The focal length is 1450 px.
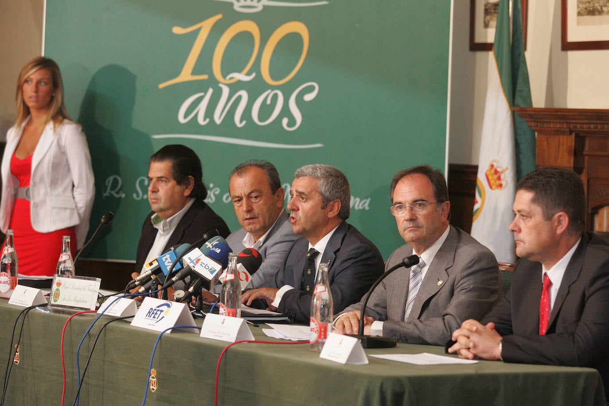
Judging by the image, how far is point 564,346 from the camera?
3953 mm

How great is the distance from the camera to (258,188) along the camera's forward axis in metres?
7.34

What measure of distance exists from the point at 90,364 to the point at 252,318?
0.64 meters

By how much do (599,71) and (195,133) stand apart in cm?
260

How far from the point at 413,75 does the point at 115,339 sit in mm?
3942

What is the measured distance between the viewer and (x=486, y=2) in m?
8.89

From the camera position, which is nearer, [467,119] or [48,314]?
[48,314]

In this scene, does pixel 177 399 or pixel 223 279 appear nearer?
pixel 177 399

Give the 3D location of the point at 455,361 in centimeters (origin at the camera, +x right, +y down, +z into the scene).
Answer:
(41, 43, 392)

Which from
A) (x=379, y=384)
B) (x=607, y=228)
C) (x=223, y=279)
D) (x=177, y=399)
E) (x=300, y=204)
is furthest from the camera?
(x=607, y=228)

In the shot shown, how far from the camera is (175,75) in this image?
31.1ft

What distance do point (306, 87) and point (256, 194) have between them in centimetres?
164

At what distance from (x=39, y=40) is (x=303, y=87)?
3345 millimetres

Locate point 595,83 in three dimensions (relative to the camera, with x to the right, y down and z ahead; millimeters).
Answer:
(1704, -698, 8453)

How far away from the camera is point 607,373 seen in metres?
4.21

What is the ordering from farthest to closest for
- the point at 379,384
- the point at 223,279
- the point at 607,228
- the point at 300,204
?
the point at 607,228
the point at 300,204
the point at 223,279
the point at 379,384

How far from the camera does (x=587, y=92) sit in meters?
8.48

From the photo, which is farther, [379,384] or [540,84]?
[540,84]

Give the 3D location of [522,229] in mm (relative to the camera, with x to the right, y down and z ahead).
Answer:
(666, 81, 4422)

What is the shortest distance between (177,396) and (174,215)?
3.70 meters

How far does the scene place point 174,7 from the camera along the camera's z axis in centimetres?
945

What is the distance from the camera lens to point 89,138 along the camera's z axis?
10008 millimetres

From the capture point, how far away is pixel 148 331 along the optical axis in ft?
14.9
